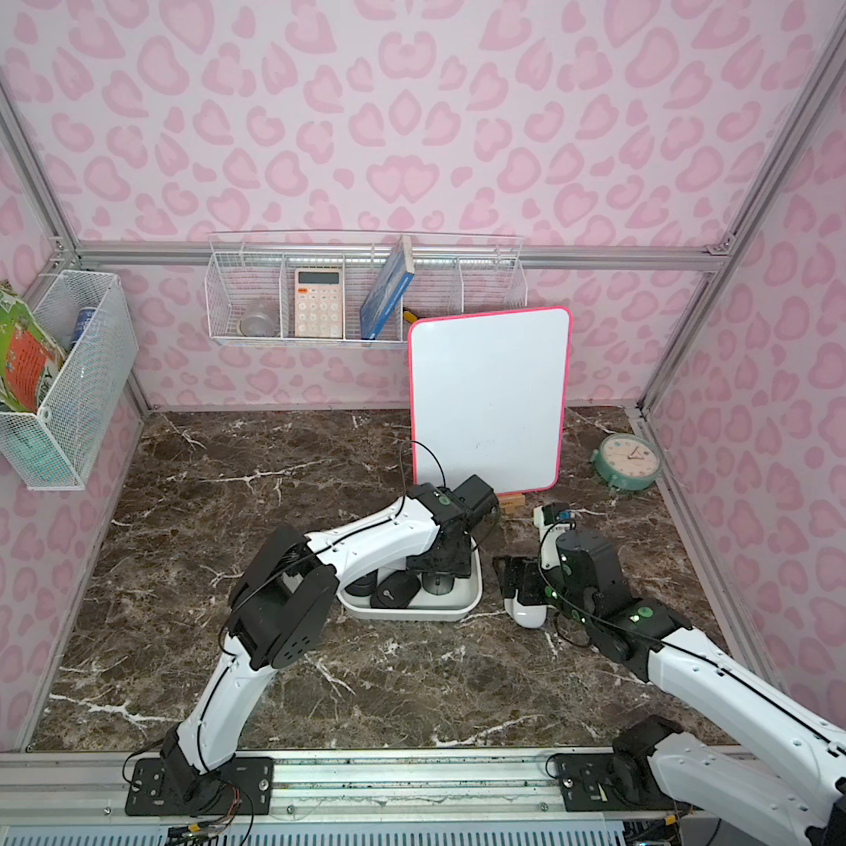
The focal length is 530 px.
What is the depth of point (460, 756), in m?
0.784
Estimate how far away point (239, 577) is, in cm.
96.6
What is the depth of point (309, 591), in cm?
52.5
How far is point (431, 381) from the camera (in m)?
0.898
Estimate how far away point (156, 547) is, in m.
1.006
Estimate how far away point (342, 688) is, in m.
0.840
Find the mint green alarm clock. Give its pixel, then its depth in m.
(624, 462), 1.090 m
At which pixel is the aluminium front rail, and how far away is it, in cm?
(92, 788), 76.6 cm
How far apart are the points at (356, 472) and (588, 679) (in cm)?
56.4
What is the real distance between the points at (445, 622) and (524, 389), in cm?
42.2
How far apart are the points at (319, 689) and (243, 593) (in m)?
0.355
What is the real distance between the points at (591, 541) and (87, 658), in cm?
80.9
